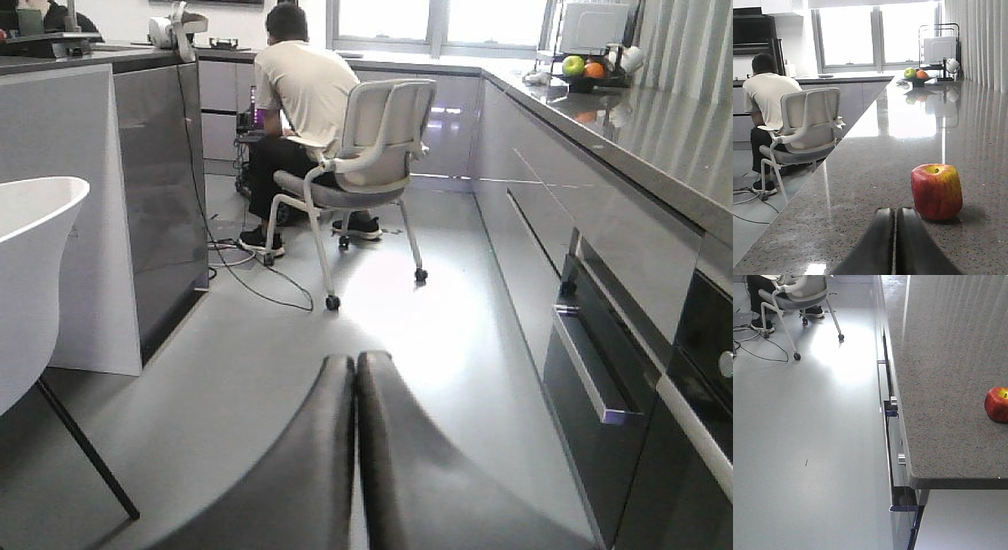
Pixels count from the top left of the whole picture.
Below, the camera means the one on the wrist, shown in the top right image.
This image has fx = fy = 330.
Would you say the apple at (937, 192) is wider than 11 centimetres?
Answer: nope
